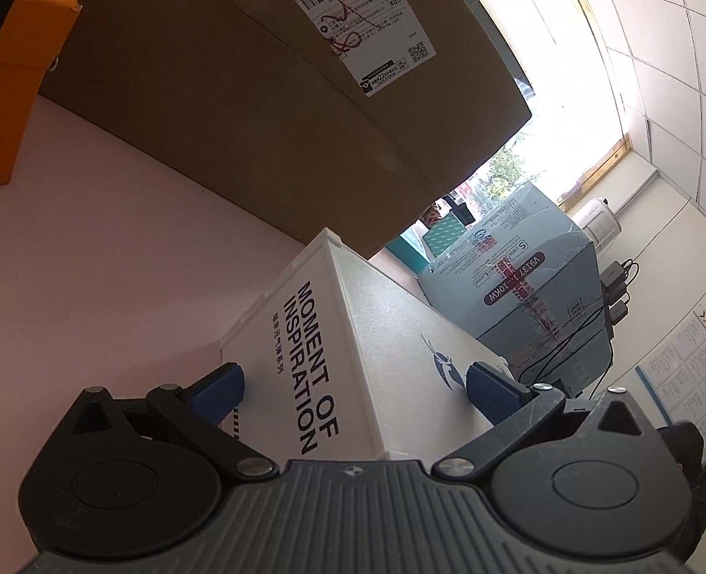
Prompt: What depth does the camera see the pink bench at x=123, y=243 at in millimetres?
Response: Around 174 millimetres.

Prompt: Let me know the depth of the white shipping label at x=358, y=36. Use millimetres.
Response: Around 218 millimetres.

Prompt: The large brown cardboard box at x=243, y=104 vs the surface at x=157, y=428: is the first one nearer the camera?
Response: No.

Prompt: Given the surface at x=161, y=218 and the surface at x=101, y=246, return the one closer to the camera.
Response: The surface at x=101, y=246.

